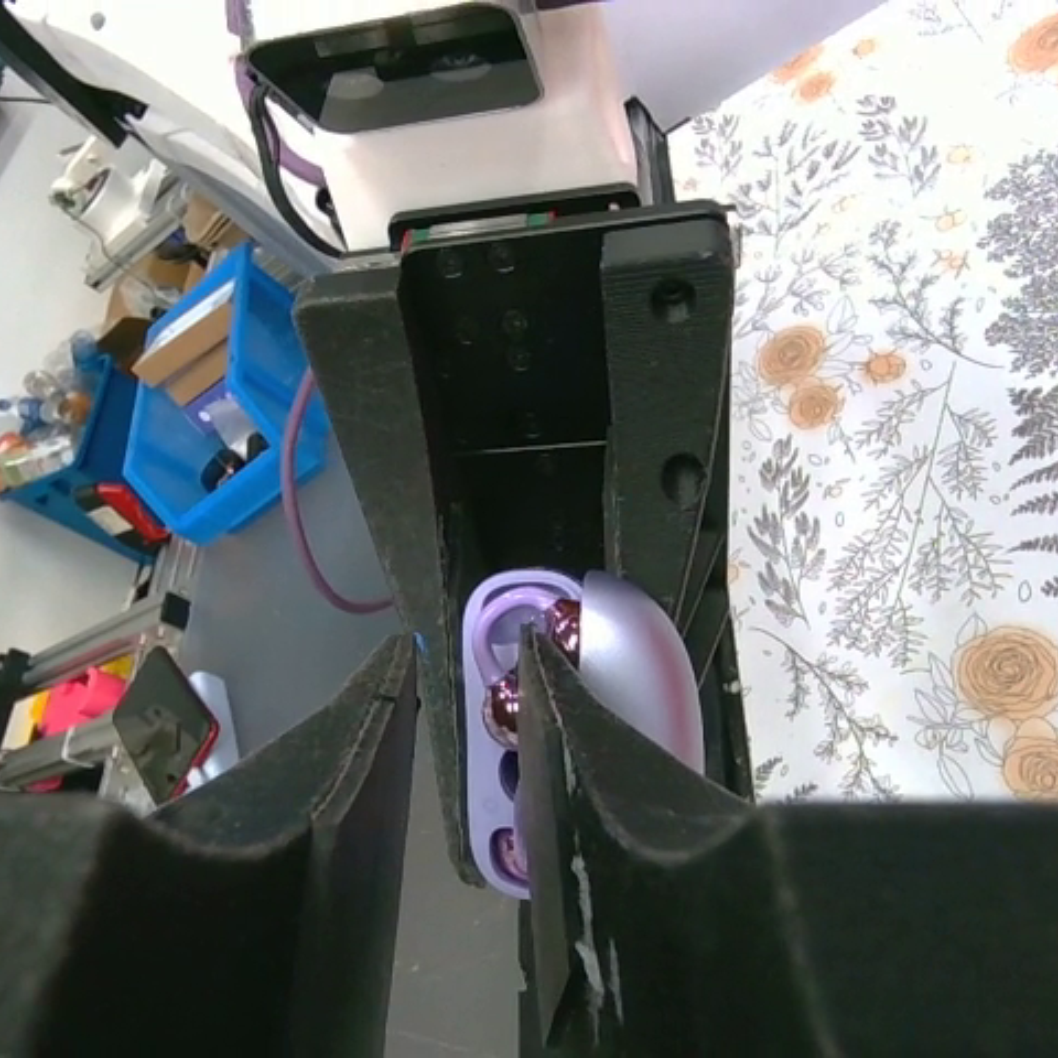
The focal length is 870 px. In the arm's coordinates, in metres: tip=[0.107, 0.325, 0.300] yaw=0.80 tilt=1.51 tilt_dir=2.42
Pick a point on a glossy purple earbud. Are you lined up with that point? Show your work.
Glossy purple earbud: at (503, 710)
Going straight down, the gripper lands at: (923, 927)
Offset right in the picture ~ -0.006 m
Offset up in the picture ~ -0.003 m
Picture right, in the arm's axes = (cos(yaw), sin(yaw)) = (cos(0.80), sin(0.80)) = (0.697, 0.717)
Picture up, in the arm's axes = (-sin(yaw), cos(yaw)) = (-0.717, 0.697)
Move = offset right * picture right + offset up * picture up = -0.006 * (0.697, 0.717) + (-0.003) * (-0.717, 0.697) = (-0.002, -0.006) m
Target = tip + move = (0.107, 0.325) + (-0.002, -0.006) = (0.105, 0.319) m
Distance to move = sqrt((-0.002)**2 + (-0.006)**2) = 0.006 m
Lined up (within 0.02 m)? 0.006 < 0.02, so yes
